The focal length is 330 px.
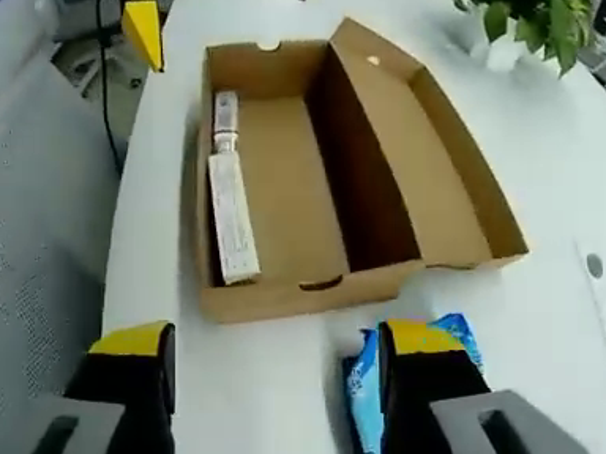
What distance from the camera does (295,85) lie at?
1.335 ft

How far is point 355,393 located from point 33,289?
0.282 m

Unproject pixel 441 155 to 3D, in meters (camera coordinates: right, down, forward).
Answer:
(0.164, -0.080, 0.362)

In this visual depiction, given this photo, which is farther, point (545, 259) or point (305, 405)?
point (545, 259)

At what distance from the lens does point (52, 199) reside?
0.260 meters

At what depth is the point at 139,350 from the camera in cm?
8.7

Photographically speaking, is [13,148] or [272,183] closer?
[13,148]

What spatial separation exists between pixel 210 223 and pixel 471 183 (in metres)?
0.286

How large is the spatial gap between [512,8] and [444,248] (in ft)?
1.527

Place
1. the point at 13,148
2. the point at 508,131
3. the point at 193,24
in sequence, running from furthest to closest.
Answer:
the point at 193,24 → the point at 508,131 → the point at 13,148

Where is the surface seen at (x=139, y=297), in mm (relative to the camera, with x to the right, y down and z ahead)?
(-149, 70, 279)

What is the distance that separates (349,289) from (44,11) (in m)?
1.995

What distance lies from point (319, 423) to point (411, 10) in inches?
32.42

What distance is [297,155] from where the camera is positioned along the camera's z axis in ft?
1.219

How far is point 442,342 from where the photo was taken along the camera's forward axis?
8.7 cm

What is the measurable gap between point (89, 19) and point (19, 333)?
1.804 meters

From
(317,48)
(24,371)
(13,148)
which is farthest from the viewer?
(317,48)

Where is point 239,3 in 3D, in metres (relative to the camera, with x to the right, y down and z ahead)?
(-0.131, -0.475, 0.586)

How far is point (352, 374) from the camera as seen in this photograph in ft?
0.755

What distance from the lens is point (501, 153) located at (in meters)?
0.415

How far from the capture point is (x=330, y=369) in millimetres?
266

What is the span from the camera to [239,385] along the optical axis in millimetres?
253
